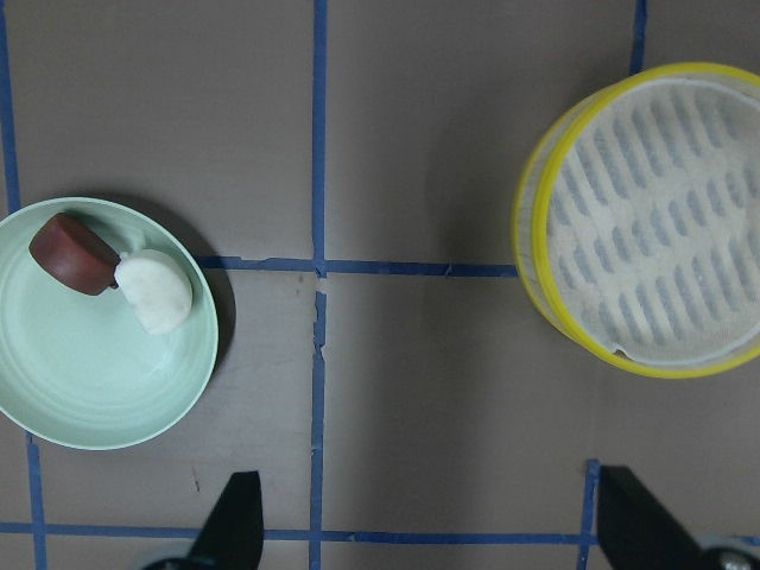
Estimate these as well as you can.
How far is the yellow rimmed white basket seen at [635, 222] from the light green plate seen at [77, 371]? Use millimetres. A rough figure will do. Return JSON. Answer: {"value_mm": 465}
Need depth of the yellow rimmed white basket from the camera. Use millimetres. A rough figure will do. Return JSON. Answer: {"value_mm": 423}
